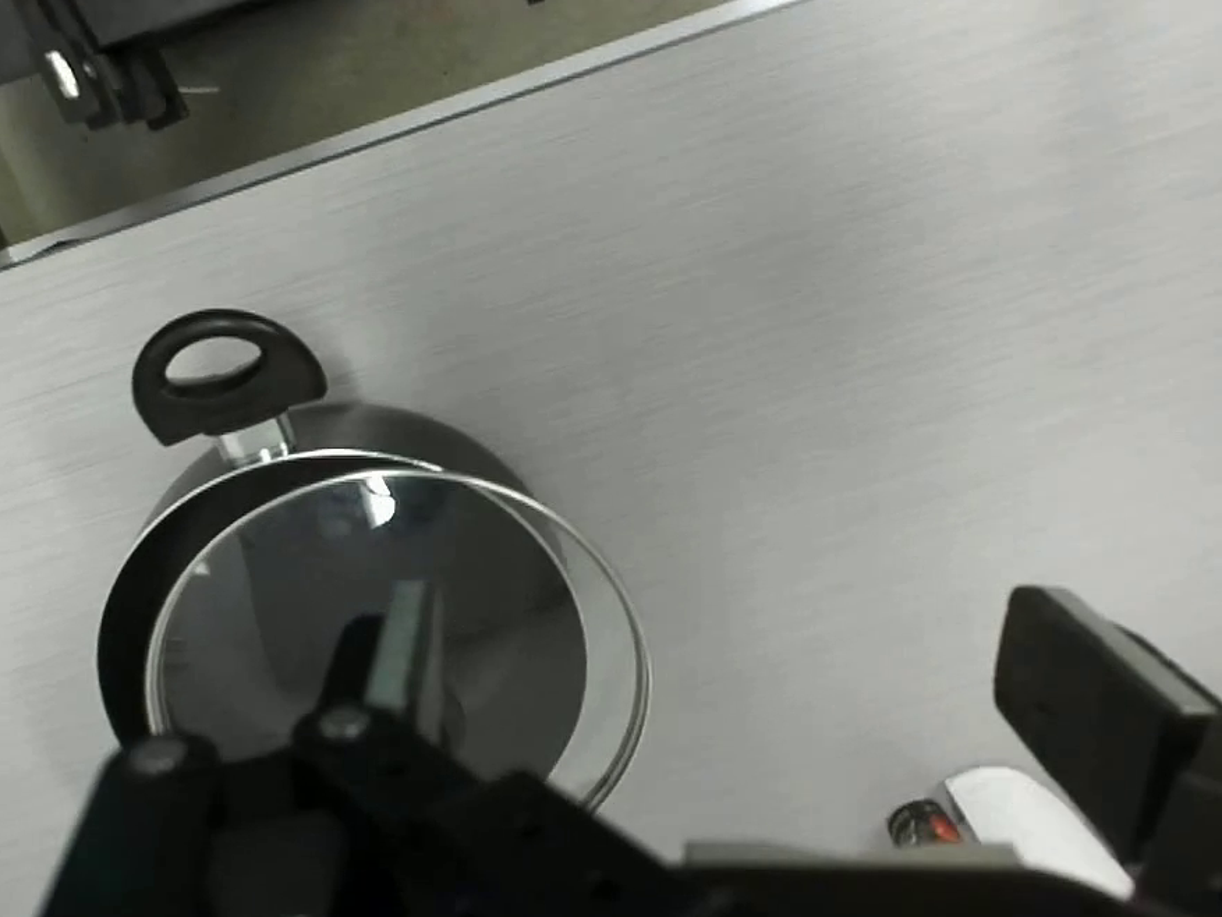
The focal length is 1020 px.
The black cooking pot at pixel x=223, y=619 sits 52.8 cm from the camera.
